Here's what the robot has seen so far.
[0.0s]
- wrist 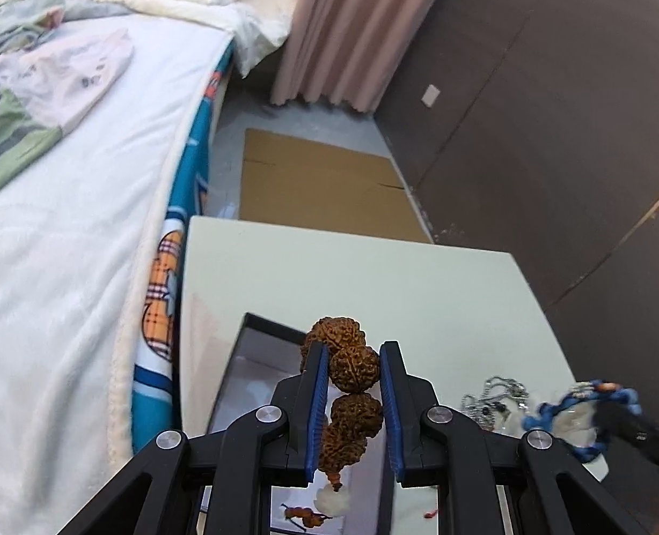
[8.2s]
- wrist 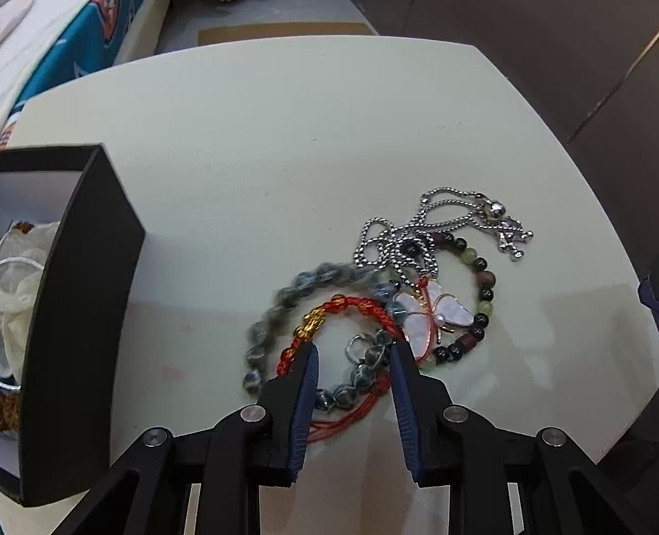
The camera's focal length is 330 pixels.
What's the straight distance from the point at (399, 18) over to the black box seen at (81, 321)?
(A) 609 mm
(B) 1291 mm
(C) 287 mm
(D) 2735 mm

(B)

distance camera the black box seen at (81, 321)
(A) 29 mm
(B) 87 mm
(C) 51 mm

(B)

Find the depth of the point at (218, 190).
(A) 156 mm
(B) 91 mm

(A)

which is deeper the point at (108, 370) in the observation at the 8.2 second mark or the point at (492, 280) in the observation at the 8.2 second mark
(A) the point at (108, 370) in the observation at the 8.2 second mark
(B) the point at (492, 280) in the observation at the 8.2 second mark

(B)

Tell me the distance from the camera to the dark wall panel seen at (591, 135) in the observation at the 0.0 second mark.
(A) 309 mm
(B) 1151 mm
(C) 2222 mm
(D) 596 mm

(D)

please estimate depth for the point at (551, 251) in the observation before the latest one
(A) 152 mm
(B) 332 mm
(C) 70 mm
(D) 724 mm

(D)

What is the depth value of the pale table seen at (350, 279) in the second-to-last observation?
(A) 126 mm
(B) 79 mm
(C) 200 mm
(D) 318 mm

(D)

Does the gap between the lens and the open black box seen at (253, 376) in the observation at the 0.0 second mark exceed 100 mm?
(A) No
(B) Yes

(B)

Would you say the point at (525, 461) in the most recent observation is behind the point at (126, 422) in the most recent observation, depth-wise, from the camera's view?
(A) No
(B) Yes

(A)

